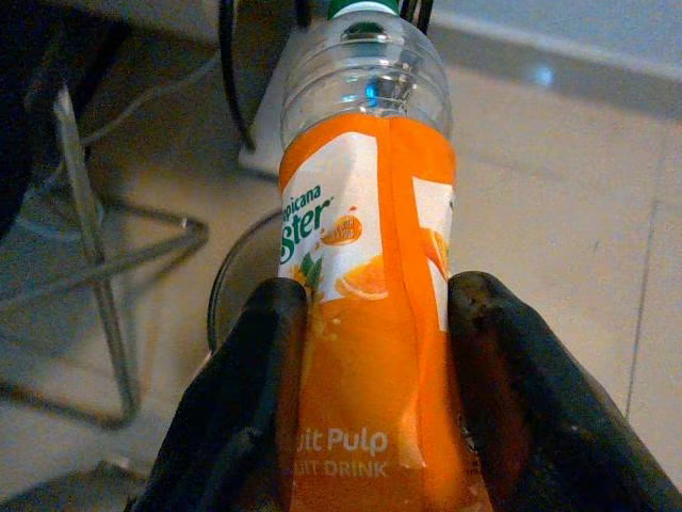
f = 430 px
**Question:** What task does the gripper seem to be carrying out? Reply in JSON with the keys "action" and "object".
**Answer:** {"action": "gripping", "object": "plastic drink bottle"}

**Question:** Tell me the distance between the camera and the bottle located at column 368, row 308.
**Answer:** 85 mm

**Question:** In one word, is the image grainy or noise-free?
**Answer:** Grainy

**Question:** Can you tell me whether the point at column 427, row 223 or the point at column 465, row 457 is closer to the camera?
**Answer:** The point at column 465, row 457

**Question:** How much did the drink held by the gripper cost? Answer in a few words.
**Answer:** Can't tell from the photo.

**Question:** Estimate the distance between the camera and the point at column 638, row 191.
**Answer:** 731 mm

